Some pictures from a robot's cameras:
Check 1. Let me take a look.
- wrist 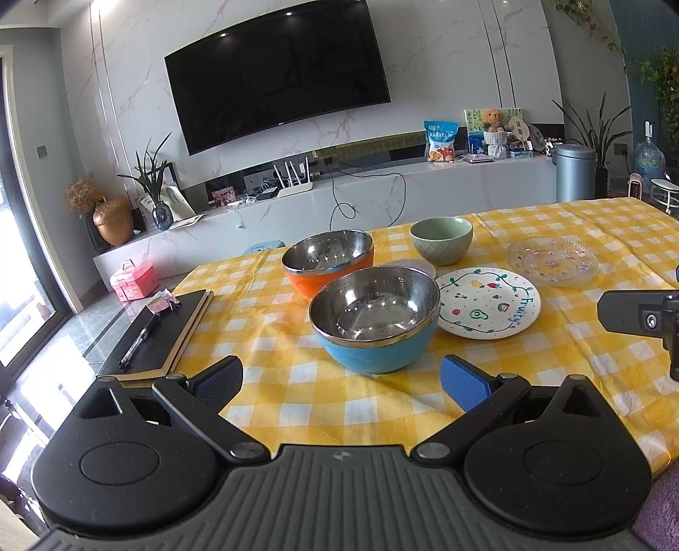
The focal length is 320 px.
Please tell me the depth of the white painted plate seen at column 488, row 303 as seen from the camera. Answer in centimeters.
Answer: 34.6 cm
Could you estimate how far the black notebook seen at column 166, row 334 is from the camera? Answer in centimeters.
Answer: 40.6 cm
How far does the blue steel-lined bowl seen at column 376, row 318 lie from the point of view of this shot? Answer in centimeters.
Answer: 31.8 cm
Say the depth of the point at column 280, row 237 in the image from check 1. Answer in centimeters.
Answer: 169.3 cm
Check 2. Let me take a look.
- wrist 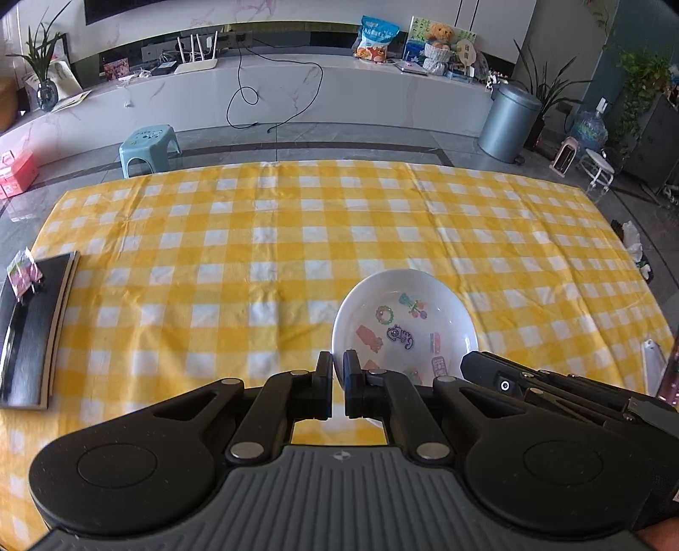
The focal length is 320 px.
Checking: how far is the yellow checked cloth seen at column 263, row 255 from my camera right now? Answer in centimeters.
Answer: 36.0 cm
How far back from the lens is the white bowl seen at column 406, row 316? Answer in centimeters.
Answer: 18.2 cm
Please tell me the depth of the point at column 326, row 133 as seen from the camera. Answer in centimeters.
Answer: 132.5 cm
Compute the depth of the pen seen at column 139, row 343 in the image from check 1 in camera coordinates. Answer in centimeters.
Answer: 39.0 cm
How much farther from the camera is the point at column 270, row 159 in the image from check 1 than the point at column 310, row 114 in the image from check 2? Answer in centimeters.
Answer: 40.1 cm
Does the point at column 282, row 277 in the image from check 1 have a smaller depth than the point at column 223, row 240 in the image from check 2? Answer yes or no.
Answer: No
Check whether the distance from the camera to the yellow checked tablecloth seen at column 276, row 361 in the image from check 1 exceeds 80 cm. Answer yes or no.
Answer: No
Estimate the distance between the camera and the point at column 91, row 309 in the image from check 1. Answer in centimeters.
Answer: 176.3 cm
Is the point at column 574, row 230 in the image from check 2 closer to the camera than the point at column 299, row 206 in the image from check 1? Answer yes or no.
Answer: Yes
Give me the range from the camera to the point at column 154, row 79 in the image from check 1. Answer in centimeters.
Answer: 143.7 cm
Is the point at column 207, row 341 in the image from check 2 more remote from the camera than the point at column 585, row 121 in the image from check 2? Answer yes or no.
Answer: No
